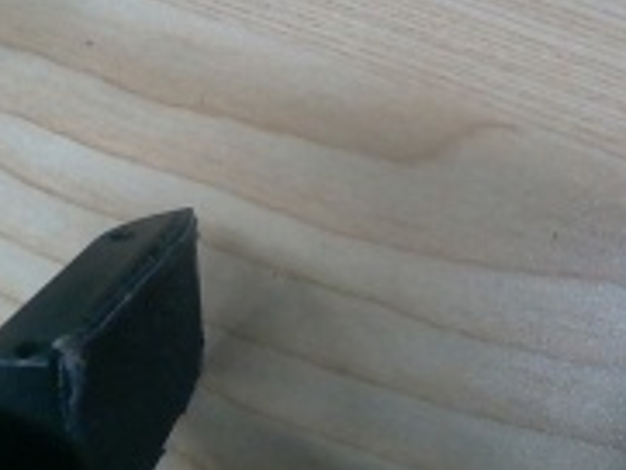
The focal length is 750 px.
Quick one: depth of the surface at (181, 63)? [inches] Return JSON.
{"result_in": 5.2}
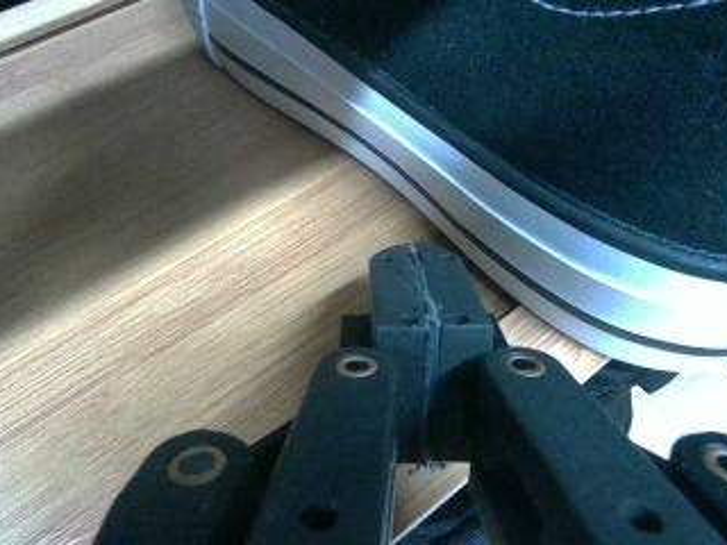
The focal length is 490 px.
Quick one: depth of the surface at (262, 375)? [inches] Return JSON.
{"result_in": 4.3}
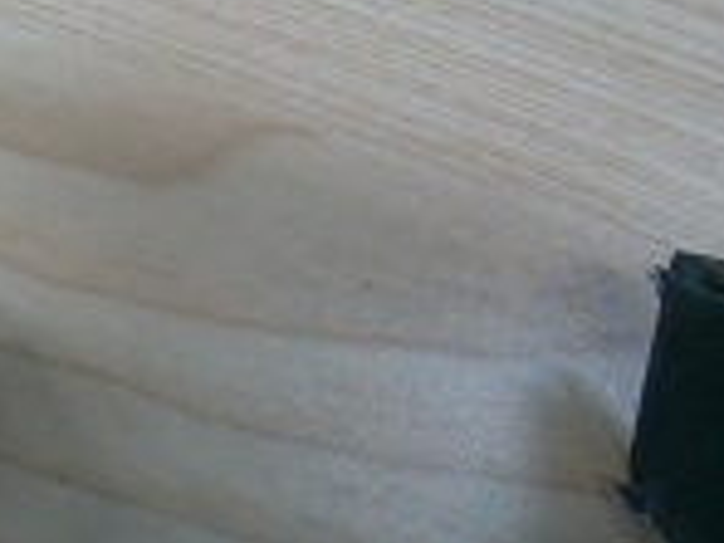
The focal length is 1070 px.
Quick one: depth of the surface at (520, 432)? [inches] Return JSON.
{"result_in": 4.4}
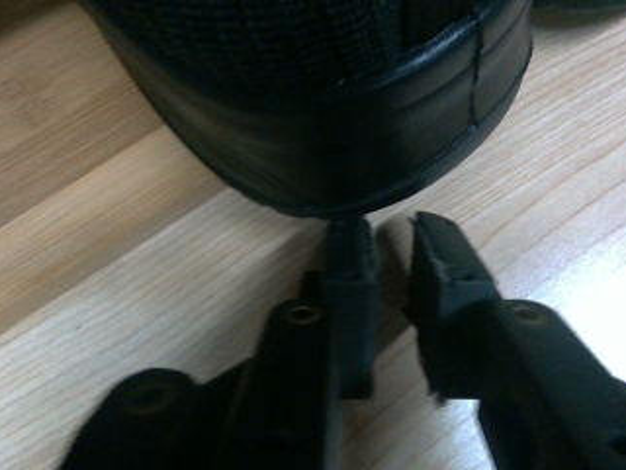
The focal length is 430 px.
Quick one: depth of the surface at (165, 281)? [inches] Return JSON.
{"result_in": 4.7}
